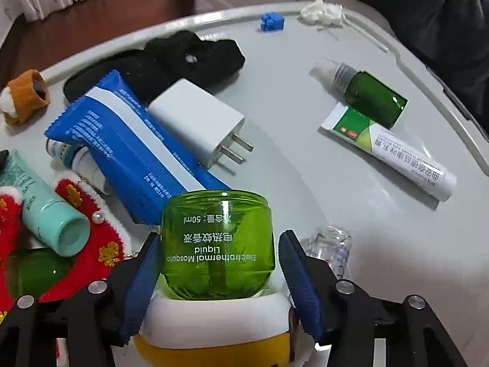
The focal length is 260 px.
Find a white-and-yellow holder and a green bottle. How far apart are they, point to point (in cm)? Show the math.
White-and-yellow holder: at (221, 360), depth ~ 7.4 cm
Green bottle: at (217, 247), depth ~ 9.5 cm
Offset across the image ~ 3.8 cm
Depth offset = 9.5 - 7.4 = 2.1 cm
Straight-line distance = sqrt(offset across the image**2 + depth offset**2) = sqrt(3.8**2 + 2.1**2) = 4.3 cm
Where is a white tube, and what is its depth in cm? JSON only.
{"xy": [393, 150], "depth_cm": 15.3}
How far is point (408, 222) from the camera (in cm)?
14.2
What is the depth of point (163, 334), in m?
0.077
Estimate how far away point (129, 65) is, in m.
0.187
